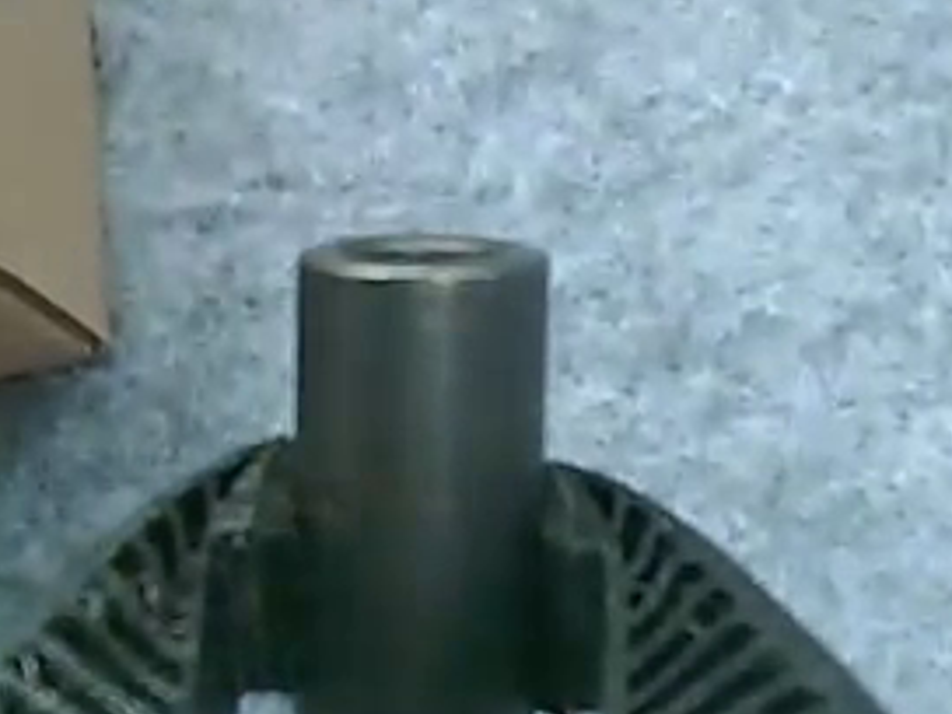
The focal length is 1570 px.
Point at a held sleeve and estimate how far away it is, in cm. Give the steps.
Pixel: (418, 467)
Endpoints: (288, 494), (543, 498)
Apparent size = √((543 − 288)² + (498 − 494)²) = 255 px
Real size ≈ 1.8 cm
Distance = focal length × real size / apparent size = 1570 × 1.8 / 255 = 11.1 cm
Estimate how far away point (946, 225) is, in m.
0.168
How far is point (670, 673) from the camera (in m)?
0.098
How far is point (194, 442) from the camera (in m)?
0.173
